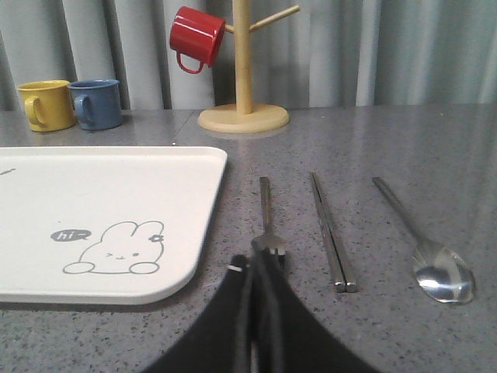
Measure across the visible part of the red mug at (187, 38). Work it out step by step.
Actual size ≈ 7.5 cm
Edges: (170, 33), (218, 49)
Size in the image = √((218 - 170)² + (49 - 33)²) = 51 px
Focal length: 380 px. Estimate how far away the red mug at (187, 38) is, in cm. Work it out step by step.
Distance from the camera = focal length · actual size / size in the image = 380 · 7.5 / 51 = 55.9 cm
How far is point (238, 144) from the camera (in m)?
0.518
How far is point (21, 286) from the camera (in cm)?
25.5
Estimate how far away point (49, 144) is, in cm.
53.5
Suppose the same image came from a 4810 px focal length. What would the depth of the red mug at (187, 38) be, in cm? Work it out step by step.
Distance from the camera = focal length · actual size / size in the image = 4810 · 7.5 / 51 = 707.4 cm
